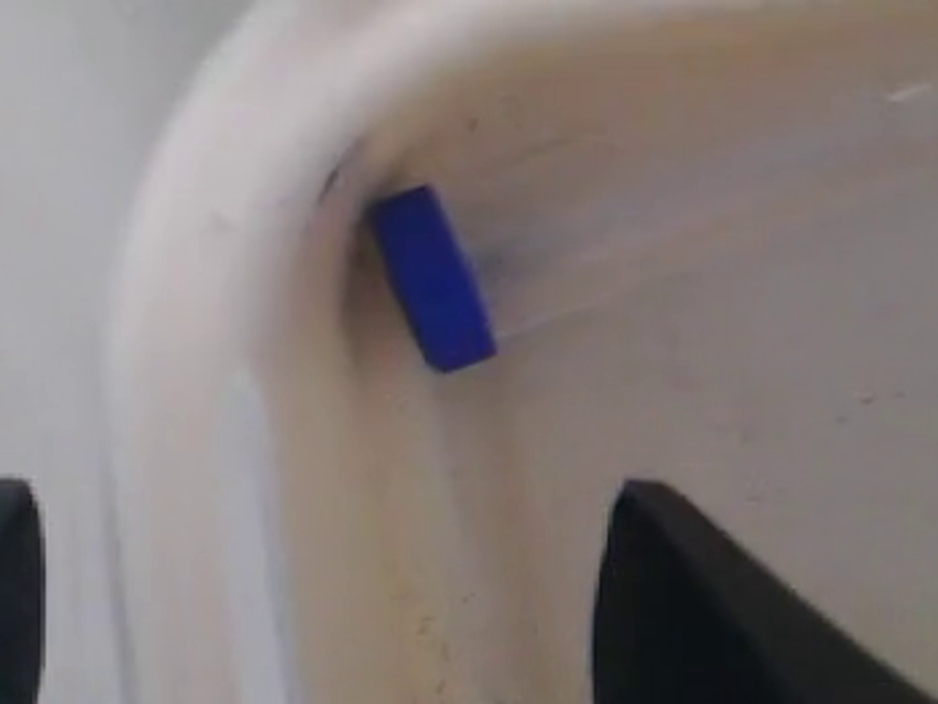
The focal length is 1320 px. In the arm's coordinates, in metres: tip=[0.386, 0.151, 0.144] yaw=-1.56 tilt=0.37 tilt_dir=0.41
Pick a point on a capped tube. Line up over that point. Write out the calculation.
Capped tube: at (434, 278)
Spot straight below the gripper: (426, 378)
Gap right in the image ~ 0.002 m
Gap up in the image ~ 0.021 m
Image right, in the arm's axes = (cos(yaw), sin(yaw)) = (cos(-1.56), sin(-1.56)) = (0.011, -1.000)
Image up, in the arm's axes = (-sin(yaw), cos(yaw)) = (1.000, 0.011)
Move = gap right * image right + gap up * image up = 0.002 * (0.011, -1.000) + 0.021 * (1.000, 0.011) = (0.021, -0.002) m
Goal = tip + move = (0.386, 0.151) + (0.021, -0.002) = (0.407, 0.149) m
Length of the move = sqrt(0.021**2 + (-0.002)**2) = 0.021 m
Lined up before moving (within 0.02 m)? 0.021 >= 0.02, so no
